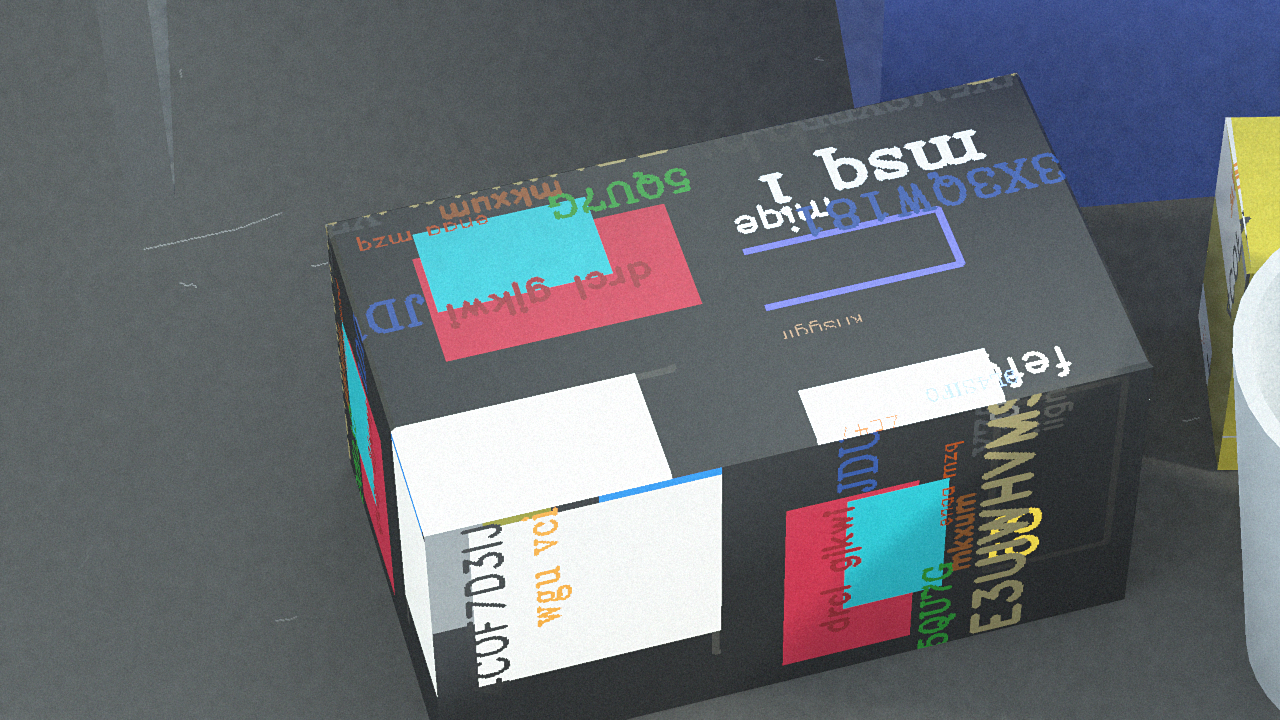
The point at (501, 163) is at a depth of 85.7 centimetres.
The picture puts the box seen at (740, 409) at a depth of 73.0 centimetres.
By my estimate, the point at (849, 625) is 76.9 centimetres from the camera.
